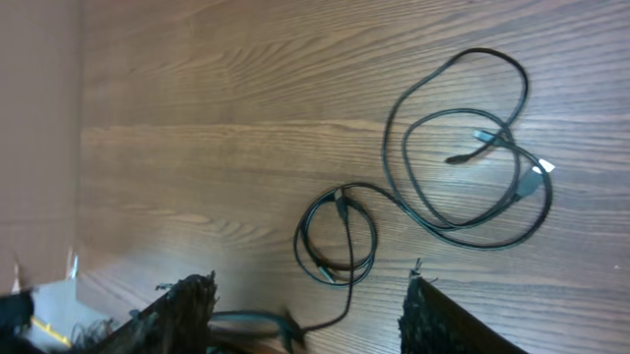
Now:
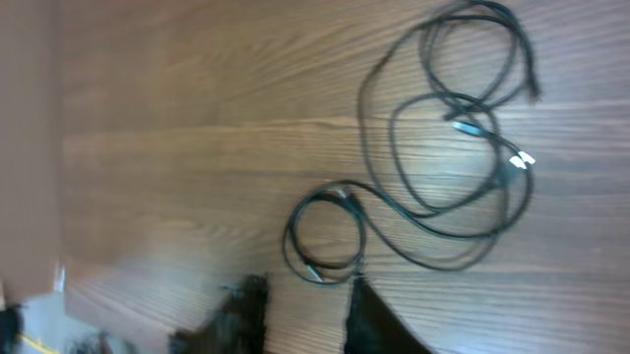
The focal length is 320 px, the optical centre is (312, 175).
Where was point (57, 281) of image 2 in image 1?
[70, 268]
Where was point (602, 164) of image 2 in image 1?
[627, 180]
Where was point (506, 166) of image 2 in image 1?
[525, 177]
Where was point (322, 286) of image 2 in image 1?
[333, 287]
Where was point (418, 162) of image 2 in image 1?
[434, 169]
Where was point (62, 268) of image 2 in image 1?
[75, 256]
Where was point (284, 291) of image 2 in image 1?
[294, 291]
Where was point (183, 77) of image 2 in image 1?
[201, 73]
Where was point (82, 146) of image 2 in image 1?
[99, 137]
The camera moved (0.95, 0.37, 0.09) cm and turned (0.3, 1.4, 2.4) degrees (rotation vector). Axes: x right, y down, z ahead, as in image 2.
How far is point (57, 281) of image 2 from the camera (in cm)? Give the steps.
Same point in image 1: (70, 268)
Lens distortion: small
Corrected for the turn = (70, 268) rotated by (-0.3, -1.4, -2.4) degrees = (61, 282)
Parallax in x = 61 - 57 = 4 px, too small to triangulate
Depth by eye ≈ 76.3 cm
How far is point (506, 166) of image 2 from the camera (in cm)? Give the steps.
Same point in image 1: (525, 177)
Lens distortion: small
Corrected for the turn = (525, 177) rotated by (-0.3, -1.4, -2.4) degrees = (514, 170)
Parallax in x = 514 - 506 = 8 px, too small to triangulate
Depth by eye ≈ 33.1 cm
